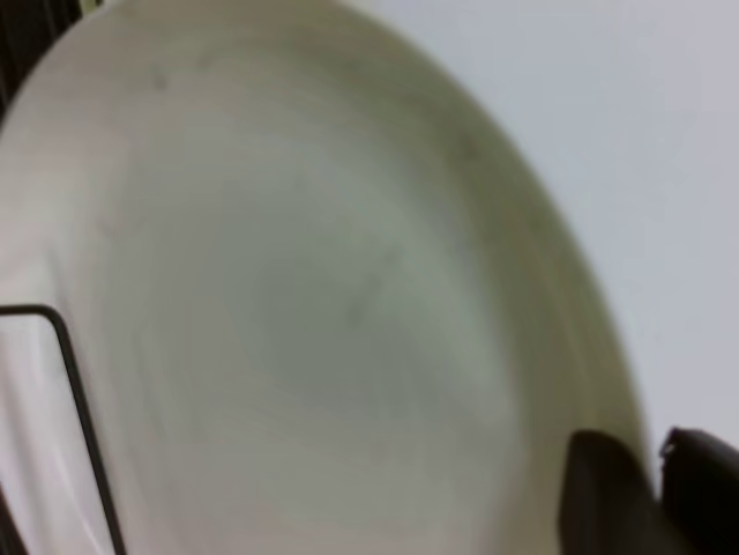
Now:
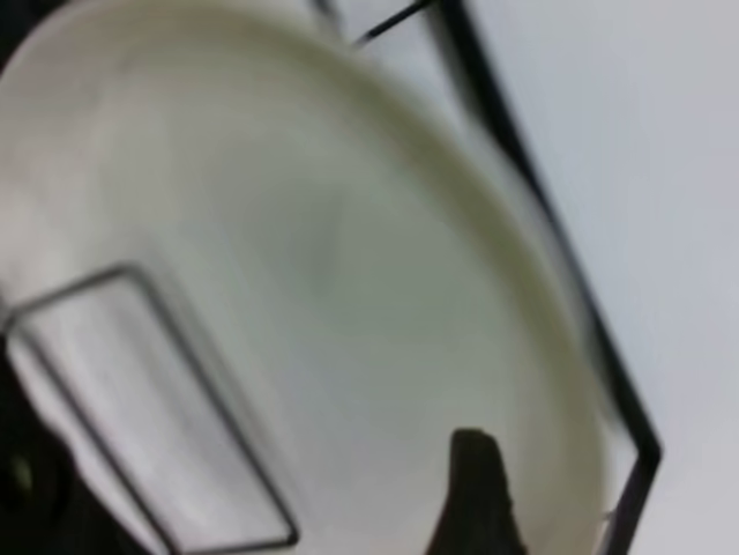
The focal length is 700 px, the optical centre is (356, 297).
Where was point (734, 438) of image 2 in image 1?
out of view
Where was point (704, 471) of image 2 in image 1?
out of view
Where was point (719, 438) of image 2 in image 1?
out of view
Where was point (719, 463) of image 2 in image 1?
out of view
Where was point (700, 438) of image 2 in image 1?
out of view
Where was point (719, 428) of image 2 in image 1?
out of view
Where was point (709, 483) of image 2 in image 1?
out of view
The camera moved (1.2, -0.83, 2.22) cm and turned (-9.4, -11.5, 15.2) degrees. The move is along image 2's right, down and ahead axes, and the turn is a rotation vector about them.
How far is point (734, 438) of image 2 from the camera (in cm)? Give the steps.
Match in image 1: out of view, so can't triangulate
Estimated depth: about 27.1 cm
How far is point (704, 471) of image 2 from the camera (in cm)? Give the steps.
Match in image 1: out of view, so can't triangulate
Estimated depth: about 28.4 cm
